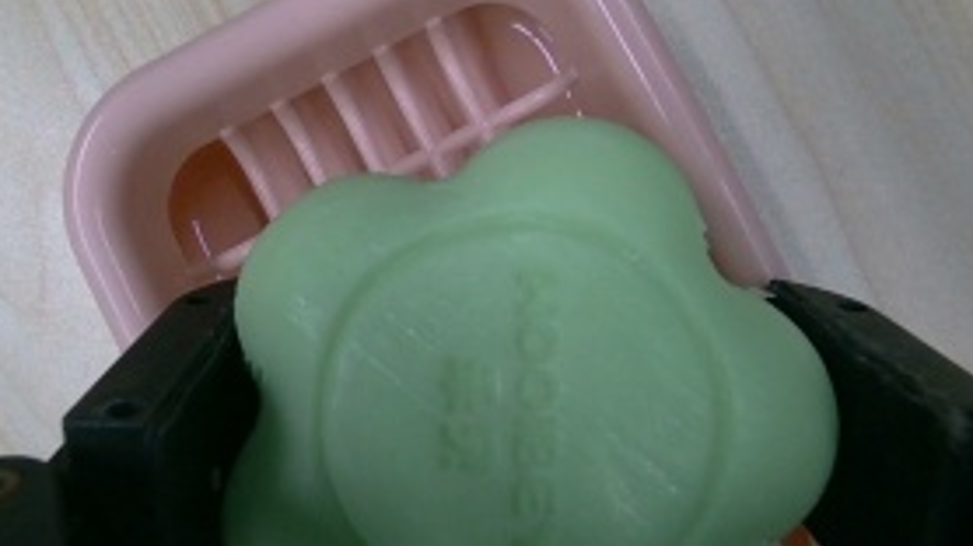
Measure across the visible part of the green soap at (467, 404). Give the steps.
True size ≈ 5.6 cm
Edges: (264, 404), (831, 404)
Size in the image = 831 − 264 = 567 px
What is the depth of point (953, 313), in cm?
12.8
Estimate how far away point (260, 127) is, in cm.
11.8
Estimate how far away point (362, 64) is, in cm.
11.1
